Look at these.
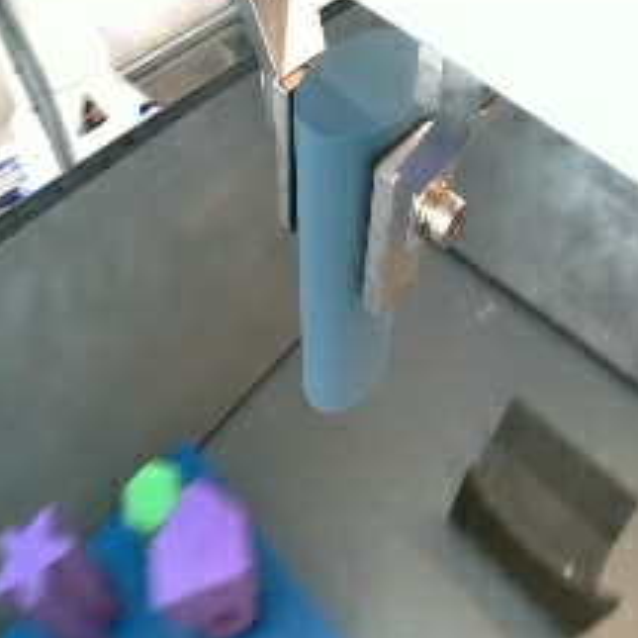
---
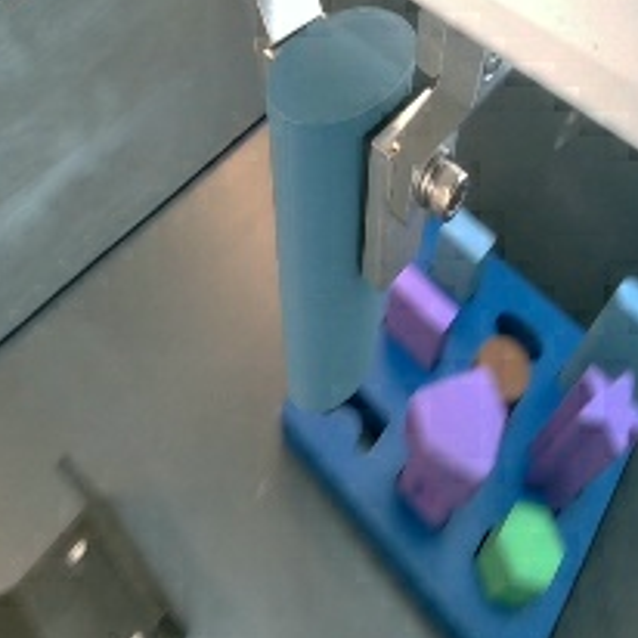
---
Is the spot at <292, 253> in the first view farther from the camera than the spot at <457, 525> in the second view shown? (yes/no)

Yes.

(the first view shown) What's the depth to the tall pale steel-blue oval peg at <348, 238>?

Approximately 132mm.

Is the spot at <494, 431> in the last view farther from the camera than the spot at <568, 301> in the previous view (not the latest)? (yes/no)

No.

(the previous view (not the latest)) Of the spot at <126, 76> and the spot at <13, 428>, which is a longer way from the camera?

The spot at <126, 76>.

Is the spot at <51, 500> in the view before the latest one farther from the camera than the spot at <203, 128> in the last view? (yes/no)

No.

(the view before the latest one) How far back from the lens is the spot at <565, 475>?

Approximately 421mm.

